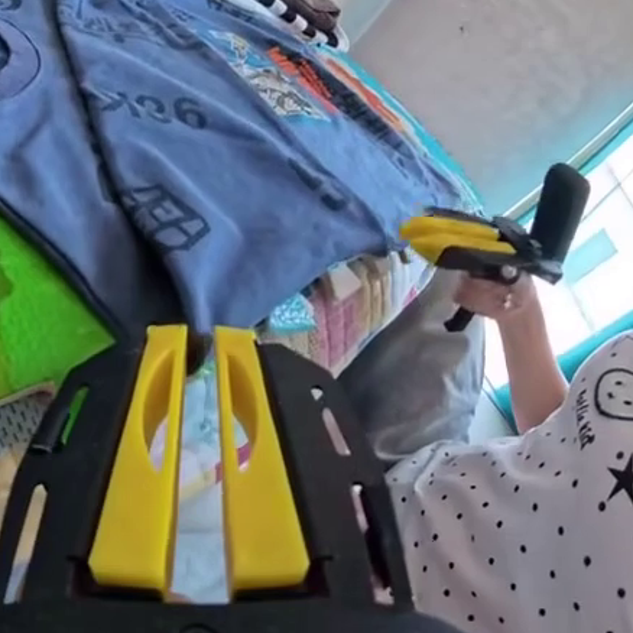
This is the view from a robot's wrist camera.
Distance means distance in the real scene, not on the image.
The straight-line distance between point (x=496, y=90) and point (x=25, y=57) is 208 centimeters.
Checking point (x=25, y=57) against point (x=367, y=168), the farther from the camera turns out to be point (x=367, y=168).
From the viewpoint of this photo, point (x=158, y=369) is 10 centimeters away.
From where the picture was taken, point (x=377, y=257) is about 44 centimeters away.
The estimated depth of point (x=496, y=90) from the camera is 176 centimeters.
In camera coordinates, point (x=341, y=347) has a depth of 42 centimeters.
